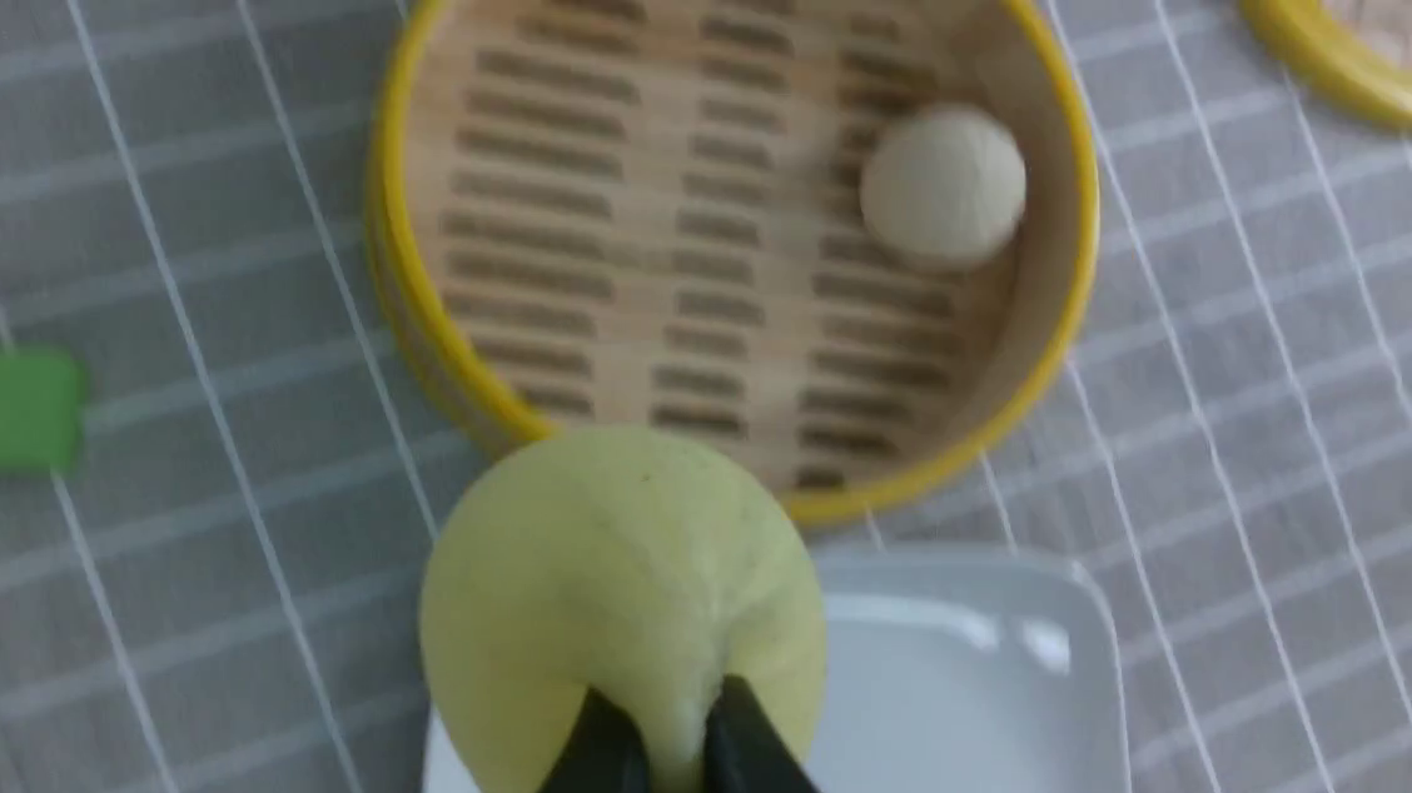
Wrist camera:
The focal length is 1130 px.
(1) If the off-white bun located at (946, 173) were pushed straight away from the yellow bun located at (619, 583), which way would it move from the camera's view, right or left? Return JSON.
Solution: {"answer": "right"}
(2) Mirror the photo across its vertical centre line. From the yellow bun located at (619, 583), which way is the off-white bun located at (946, 173) now, left or right? Return JSON.
Solution: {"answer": "left"}
